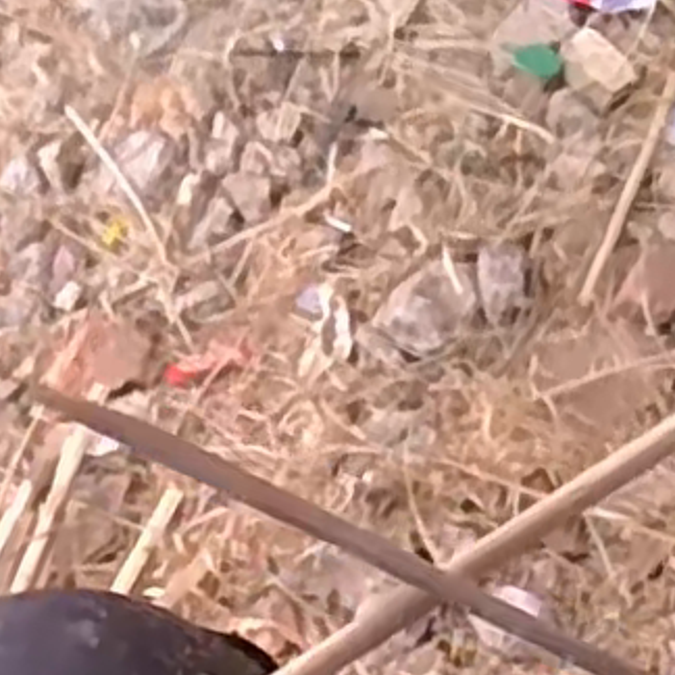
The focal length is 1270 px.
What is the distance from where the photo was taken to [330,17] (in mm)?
1234

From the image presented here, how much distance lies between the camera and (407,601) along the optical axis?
16.01 inches

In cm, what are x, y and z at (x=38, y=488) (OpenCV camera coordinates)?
(-21.6, 11.2, 95.6)

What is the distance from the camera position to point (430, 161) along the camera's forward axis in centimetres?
109.6

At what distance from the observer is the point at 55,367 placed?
1.022 meters

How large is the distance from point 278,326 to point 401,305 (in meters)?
0.098

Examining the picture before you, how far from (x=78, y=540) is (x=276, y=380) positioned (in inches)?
7.30

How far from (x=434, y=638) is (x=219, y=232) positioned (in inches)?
16.49

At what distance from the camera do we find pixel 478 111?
44.05 inches

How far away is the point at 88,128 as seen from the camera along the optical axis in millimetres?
1181

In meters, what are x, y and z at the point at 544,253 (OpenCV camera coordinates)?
(0.165, -0.067, 1.005)

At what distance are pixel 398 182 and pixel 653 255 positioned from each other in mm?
227

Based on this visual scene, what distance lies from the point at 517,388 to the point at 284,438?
0.579ft

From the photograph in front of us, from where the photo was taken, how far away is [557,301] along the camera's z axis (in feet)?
3.192

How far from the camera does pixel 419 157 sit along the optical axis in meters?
1.101

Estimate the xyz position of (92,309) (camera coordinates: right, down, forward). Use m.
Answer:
(-0.195, -0.021, 1.065)

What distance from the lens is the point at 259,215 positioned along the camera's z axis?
1093 mm
